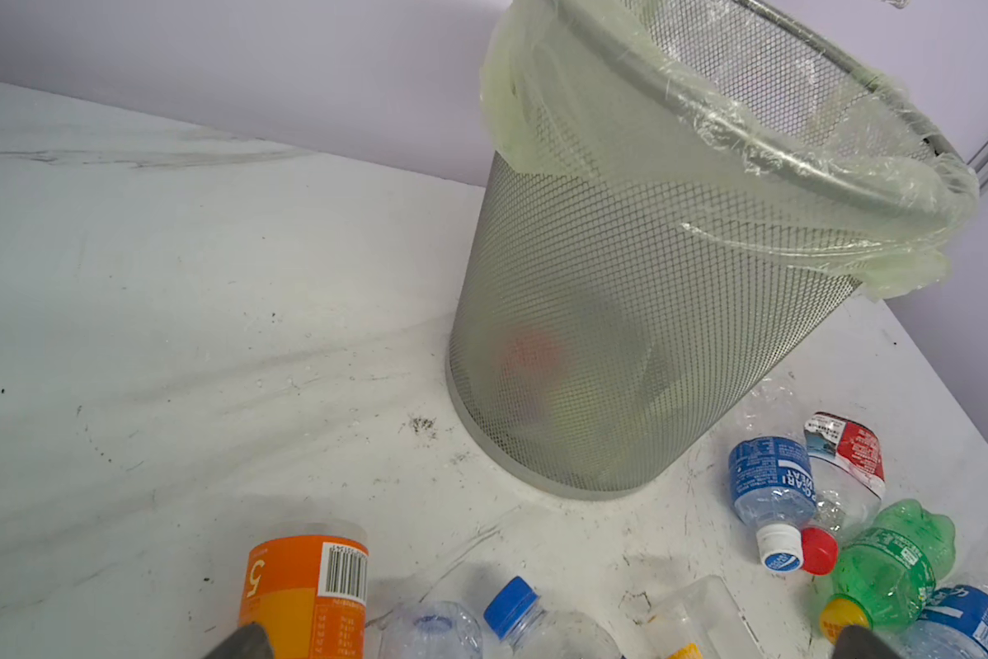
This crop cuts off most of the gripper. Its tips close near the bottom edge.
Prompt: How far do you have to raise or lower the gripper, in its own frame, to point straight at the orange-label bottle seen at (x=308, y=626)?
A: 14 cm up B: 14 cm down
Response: B

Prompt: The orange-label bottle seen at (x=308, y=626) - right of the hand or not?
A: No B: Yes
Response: A

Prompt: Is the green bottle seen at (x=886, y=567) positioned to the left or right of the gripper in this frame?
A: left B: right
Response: B

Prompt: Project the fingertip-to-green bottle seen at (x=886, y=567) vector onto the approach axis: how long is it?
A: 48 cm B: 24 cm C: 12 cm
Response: B

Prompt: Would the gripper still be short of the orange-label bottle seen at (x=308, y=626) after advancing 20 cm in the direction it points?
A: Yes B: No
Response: B

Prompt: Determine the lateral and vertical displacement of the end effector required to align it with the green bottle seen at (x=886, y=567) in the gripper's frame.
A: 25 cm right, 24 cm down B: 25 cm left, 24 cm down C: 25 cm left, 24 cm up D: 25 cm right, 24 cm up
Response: A

